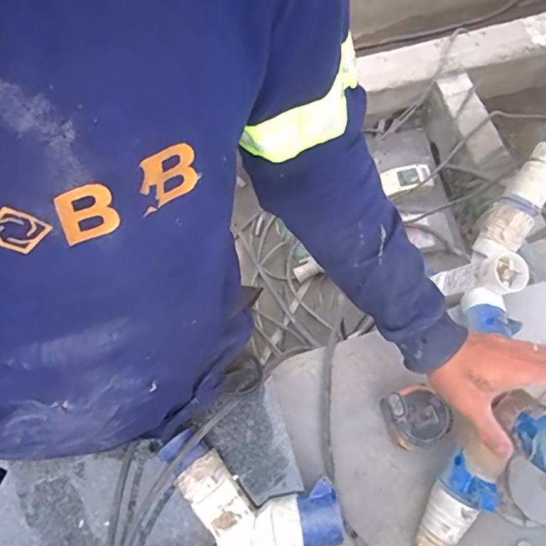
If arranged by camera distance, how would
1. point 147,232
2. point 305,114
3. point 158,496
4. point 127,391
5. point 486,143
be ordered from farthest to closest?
point 486,143 → point 158,496 → point 127,391 → point 305,114 → point 147,232

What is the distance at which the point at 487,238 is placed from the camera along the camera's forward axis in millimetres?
623

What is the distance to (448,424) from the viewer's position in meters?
0.56

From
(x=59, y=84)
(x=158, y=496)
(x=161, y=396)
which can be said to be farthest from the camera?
(x=158, y=496)

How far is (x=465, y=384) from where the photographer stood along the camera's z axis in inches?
17.76

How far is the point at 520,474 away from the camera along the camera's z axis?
55.7 centimetres

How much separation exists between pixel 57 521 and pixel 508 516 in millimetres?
483

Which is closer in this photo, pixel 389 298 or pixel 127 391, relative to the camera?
pixel 127 391

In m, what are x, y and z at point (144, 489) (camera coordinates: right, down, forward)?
(-0.137, 0.231, 0.536)

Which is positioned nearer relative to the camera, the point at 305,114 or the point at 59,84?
the point at 59,84

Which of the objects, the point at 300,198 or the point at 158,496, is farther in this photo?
the point at 158,496

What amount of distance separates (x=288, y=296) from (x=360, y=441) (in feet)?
2.63

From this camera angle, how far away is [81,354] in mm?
299

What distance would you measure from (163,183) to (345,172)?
0.21m

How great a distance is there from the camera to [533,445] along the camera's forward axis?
1.428ft

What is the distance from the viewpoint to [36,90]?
174 mm

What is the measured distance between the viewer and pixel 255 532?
49.0 cm

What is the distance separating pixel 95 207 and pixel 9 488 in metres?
0.46

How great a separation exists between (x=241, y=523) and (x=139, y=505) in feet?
0.38

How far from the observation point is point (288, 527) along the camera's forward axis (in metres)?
0.48

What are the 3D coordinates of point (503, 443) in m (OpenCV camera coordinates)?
(0.205, 0.152, 0.447)

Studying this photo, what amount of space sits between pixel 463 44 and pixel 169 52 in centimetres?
147.7

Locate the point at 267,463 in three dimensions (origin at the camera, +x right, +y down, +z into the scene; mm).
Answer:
(-6, 207, 546)
